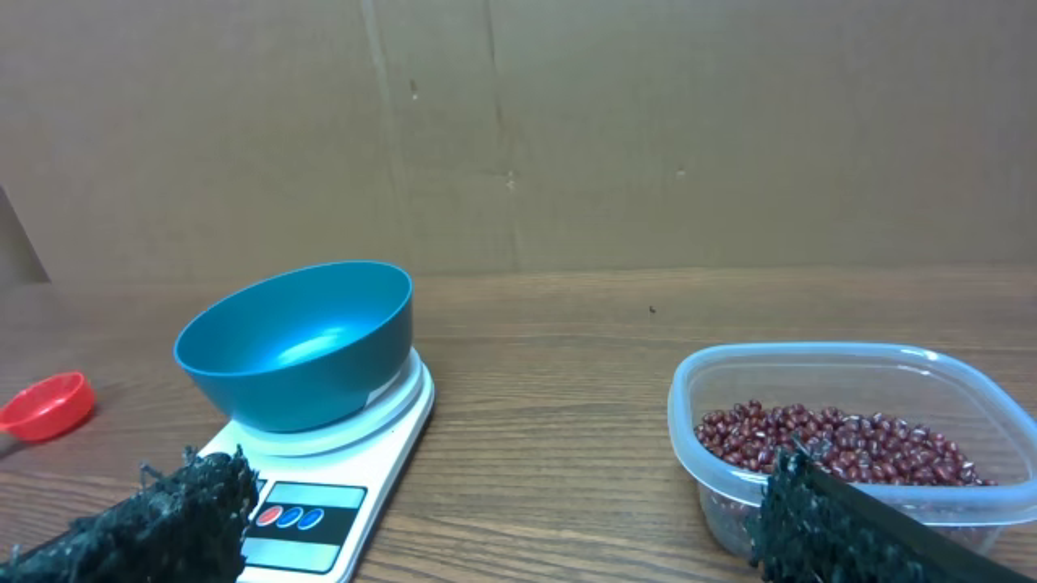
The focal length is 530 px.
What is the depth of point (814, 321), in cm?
46.8
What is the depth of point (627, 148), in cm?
56.5
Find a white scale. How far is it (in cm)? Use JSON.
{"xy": [329, 468], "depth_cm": 34.1}
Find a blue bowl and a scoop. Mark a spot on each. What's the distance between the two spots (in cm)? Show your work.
Blue bowl: pixel (297, 345), depth ≈ 44.7 cm
Scoop: pixel (44, 412), depth ≈ 44.2 cm
Difference in the image plane ≈ 22.1 cm
Depth difference = 44.7 - 44.2 = 0.5 cm
Total distance = sqrt(difference in the image plane^2 + depth difference^2) = sqrt(22.1^2 + 0.5^2) = 22.1 cm
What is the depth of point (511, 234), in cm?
63.7
